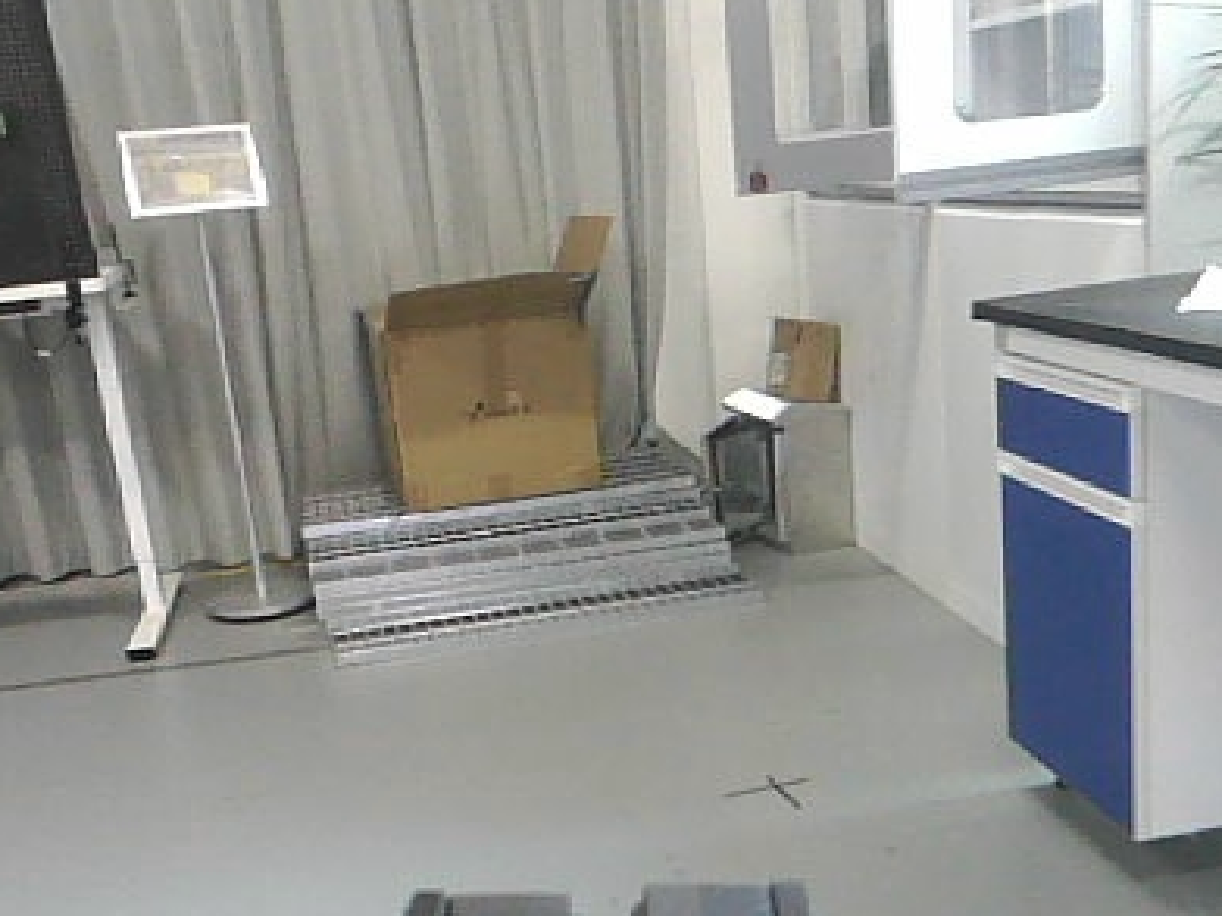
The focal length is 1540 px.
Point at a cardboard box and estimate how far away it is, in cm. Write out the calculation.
Pixel: (492, 376)
Edge pixels: (382, 362), (592, 362)
Size in pixels = 592 - 382 = 210 px
Real size ≈ 50.0 cm
Distance from the camera = focal length · real size / size in pixels = 1540 · 50.0 / 210 = 366.7 cm
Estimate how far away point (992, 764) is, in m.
2.525
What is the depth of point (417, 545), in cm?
366.0
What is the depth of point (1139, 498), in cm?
191.6
